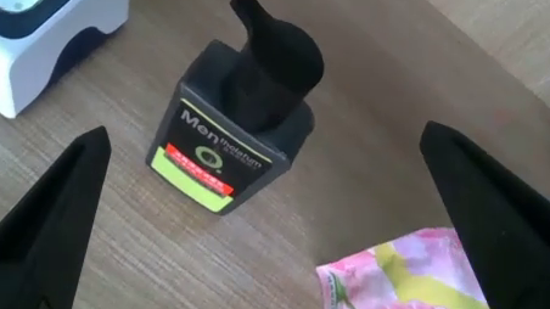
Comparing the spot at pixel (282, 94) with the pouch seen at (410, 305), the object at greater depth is the pouch seen at (410, 305).
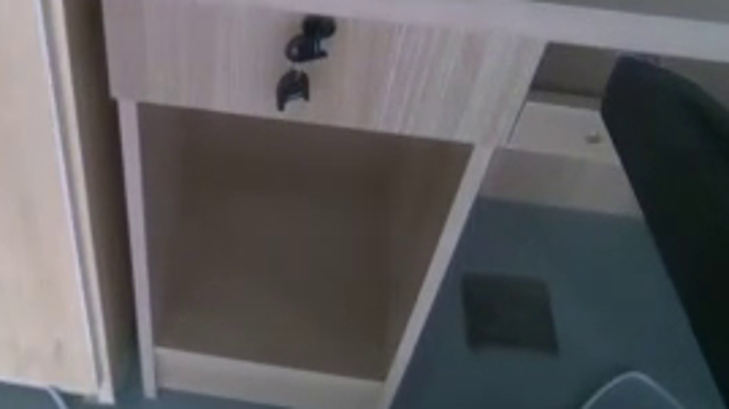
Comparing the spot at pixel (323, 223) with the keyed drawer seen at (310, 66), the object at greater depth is the spot at pixel (323, 223).
